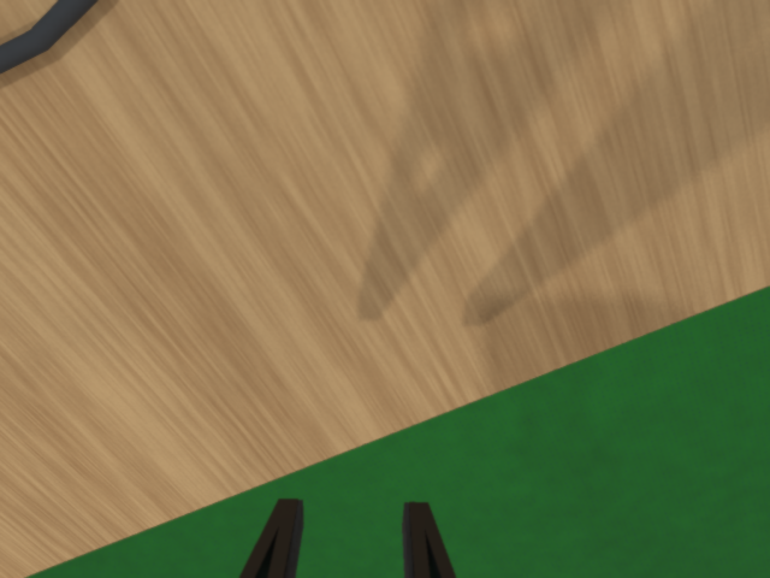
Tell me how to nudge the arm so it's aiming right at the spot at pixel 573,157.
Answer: 4.7 centimetres right, then 6.1 centimetres up
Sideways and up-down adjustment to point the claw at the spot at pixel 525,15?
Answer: 3.3 centimetres right, then 8.8 centimetres up
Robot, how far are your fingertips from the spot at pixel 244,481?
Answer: ~6.3 centimetres
